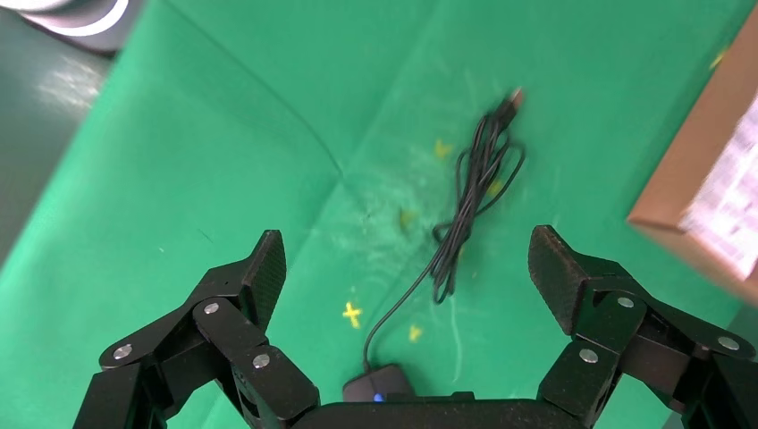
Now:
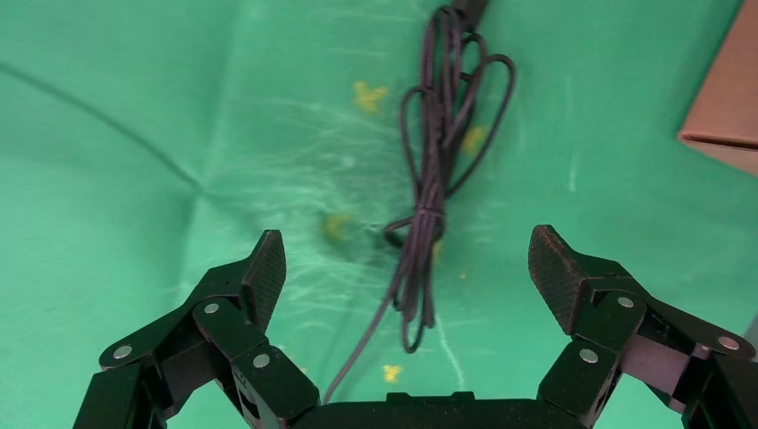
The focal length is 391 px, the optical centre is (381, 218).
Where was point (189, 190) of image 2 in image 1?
[337, 175]
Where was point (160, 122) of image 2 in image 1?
[335, 137]
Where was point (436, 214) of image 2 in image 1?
[467, 224]
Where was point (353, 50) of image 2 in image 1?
[439, 124]
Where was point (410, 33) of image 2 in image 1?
[471, 121]
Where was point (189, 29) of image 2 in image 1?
[364, 96]
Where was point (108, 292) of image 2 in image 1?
[275, 222]
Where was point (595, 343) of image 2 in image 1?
on the gripper
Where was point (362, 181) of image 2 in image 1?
[427, 196]
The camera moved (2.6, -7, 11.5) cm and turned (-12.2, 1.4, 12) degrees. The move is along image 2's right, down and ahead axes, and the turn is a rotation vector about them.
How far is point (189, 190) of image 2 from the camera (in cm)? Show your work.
In image 1: (337, 175)
Lens distortion: small
Without the rotation = (337, 175) rotated by (12.2, -1.4, -12) degrees = (308, 100)
Disparity in x = 308 - 189 = 119 px
Pixels from centre = 308 - 381 = -73 px
Depth = (focal length * move right - pixels from centre * move ahead) / disparity = (391 * 2.6 - (-73) * 11.5) / 119 = (1016.6 - (-839.5)) / 119 = 1856.1 / 119 = 15.6 cm
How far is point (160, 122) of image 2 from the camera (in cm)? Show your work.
In image 1: (335, 137)
Lens distortion: small
Without the rotation = (335, 137) rotated by (12.2, -1.4, -12) degrees = (296, 58)
Disparity in x = 296 - 160 = 136 px
Pixels from centre = 296 - 381 = -85 px
Depth = (focal length * move right - pixels from centre * move ahead) / disparity = (391 * 2.6 - (-85) * 11.5) / 136 = (1016.6 - (-977.5)) / 136 = 1994.1 / 136 = 14.7 cm
